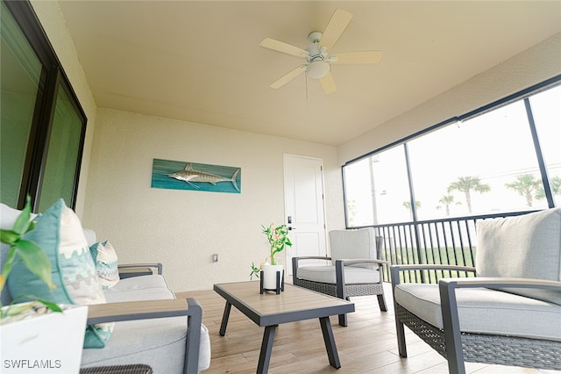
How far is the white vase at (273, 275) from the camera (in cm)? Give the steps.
Edges: (273, 264), (273, 290)
Physical size ~ 18.6 cm
Size in pixels = 290 - 264 = 26 px
Focal length ~ 250 px
Depth = focal length * physical size / size in pixels = 250 * 18.6 / 26 = 178.8 cm
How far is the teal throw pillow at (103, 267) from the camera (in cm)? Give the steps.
Edges: (99, 242), (113, 287)
Physical size ~ 31.6 cm
Size in pixels = sqrt((113 - 99)**2 + (287 - 242)**2) = 47 px
Depth = focal length * physical size / size in pixels = 250 * 31.6 / 47 = 168.1 cm
